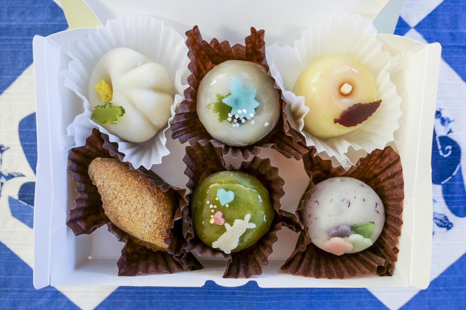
A string stretched from the ruffled paper cup near <147, 46> to the white mochi with purple flecks near <343, 214> would measure 0.149 metres.
From the lens, the white ruffled paper cup near <351, 45> is about 0.262 metres away.
The vector from the brown ruffled paper cup near <97, 216> to the cream colored mochi near <134, 93> has a length of 0.077 metres.
The camera's distance to the cream colored mochi near <134, 93> comes out to 0.248 metres.
The estimated depth of the ruffled paper cup near <147, 46> from the camera is 0.270 metres.
